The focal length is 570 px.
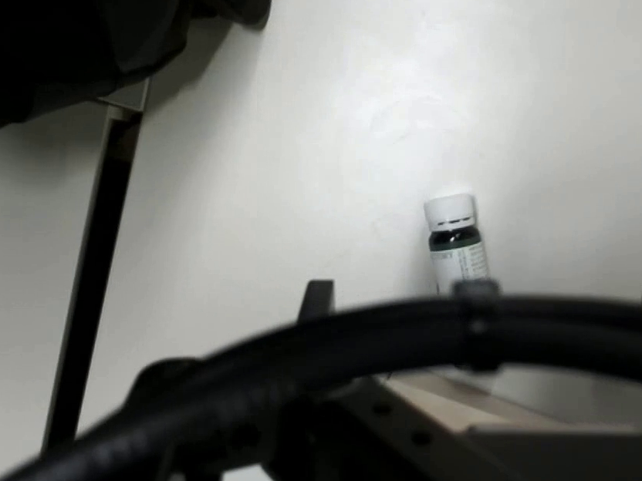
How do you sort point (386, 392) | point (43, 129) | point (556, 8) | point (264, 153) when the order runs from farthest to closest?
point (43, 129), point (264, 153), point (556, 8), point (386, 392)

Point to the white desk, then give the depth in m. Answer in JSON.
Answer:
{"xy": [581, 114], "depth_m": 0.248}

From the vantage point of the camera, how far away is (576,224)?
0.253 metres

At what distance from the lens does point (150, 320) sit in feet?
1.042

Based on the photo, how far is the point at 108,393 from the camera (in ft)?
1.078

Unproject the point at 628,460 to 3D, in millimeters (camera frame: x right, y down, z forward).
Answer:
(48, 35, 85)

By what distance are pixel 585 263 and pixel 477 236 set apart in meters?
0.053

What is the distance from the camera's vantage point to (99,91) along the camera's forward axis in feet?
0.874

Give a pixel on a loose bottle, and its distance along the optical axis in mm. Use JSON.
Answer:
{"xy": [457, 240], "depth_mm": 254}

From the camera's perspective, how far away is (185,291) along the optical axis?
0.310m

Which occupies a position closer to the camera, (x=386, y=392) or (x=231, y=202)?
(x=386, y=392)

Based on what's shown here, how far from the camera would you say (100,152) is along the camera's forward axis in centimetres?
31.7

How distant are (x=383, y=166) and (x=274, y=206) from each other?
0.060m

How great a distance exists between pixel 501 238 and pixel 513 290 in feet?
0.085

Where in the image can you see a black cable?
(381,337)

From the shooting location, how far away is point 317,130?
28.2 cm

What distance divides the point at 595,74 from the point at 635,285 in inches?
3.89

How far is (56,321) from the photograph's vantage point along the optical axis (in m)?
0.333

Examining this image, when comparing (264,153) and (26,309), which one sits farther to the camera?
(26,309)

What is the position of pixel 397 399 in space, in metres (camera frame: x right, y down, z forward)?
(0.013, 0.027, 0.094)
